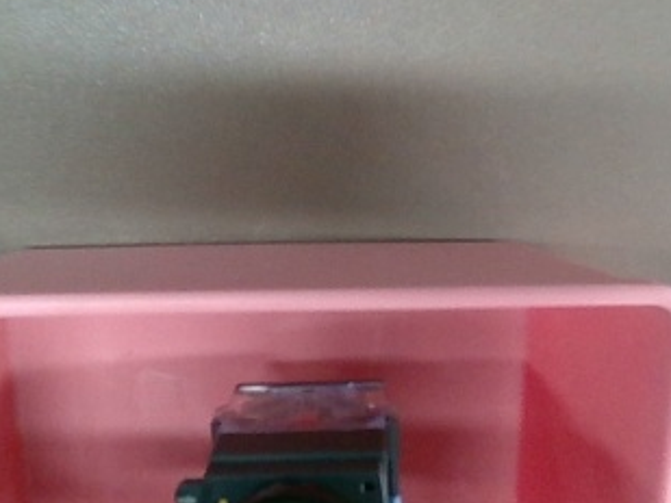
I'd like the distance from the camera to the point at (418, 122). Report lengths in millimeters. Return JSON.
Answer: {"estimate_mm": 199}
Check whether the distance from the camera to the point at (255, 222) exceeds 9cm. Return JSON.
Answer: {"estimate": true}
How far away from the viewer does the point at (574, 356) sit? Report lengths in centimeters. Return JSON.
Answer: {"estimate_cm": 18.4}
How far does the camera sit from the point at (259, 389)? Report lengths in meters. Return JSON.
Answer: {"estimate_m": 0.193}
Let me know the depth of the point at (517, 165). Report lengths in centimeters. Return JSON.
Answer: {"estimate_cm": 20.3}
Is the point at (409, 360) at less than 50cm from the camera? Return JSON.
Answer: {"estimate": true}
